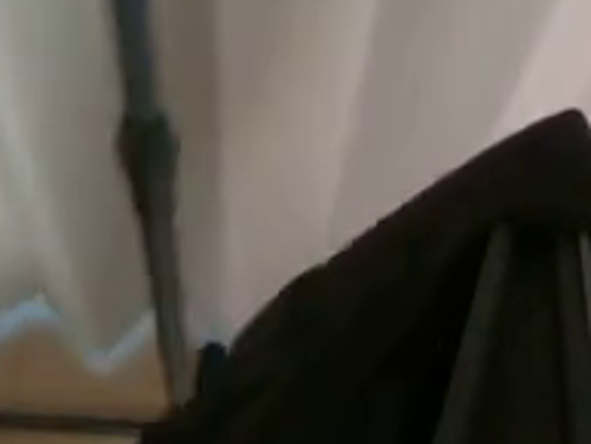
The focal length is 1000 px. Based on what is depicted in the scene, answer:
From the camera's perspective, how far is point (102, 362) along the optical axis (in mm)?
1419

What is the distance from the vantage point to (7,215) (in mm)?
1221

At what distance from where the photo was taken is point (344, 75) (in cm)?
92.9

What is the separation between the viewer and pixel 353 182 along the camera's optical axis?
43.03 inches

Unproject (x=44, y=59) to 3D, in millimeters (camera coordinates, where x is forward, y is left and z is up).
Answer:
(885, 198, 134)

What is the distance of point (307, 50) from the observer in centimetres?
86.1

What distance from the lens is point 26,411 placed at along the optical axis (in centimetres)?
138.0

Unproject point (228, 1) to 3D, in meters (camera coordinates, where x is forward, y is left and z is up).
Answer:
(0.751, 0.044, 0.159)

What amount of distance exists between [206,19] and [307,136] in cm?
23.3

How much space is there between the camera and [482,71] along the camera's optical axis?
2.674 ft

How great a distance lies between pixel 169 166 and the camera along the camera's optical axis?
60.9cm

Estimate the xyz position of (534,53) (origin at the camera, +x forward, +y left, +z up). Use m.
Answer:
(0.765, -0.187, 0.132)

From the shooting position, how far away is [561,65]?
79.9 cm
